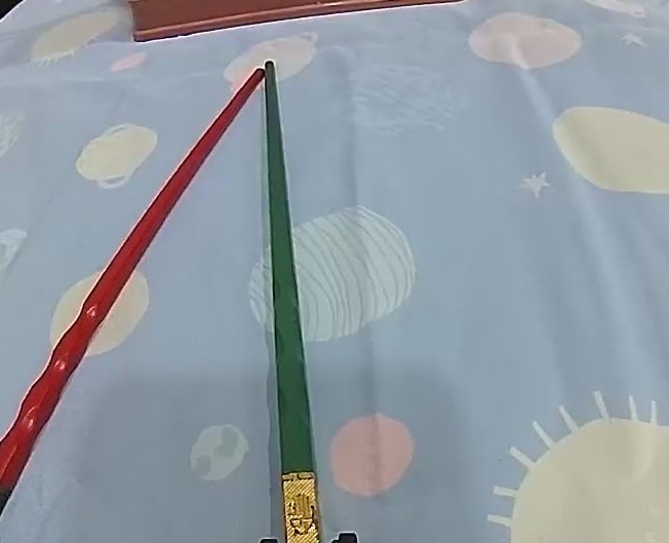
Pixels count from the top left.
In the actual world, point x=120, y=185 is how far from point x=541, y=171?
About 148 mm.
What distance separates point x=621, y=157 from the camera?
About 196 mm.
Is the distance from the camera to point x=262, y=75 smaller than the distance from the camera to point x=6, y=340?
Nope.
Could you check if point x=258, y=108 is closer to the camera than 100 mm?
Nope.
What's the depth of point x=120, y=185 in this frame?
About 229 mm.
Give the depth of point x=541, y=171 relative to the camera.
About 195 mm.
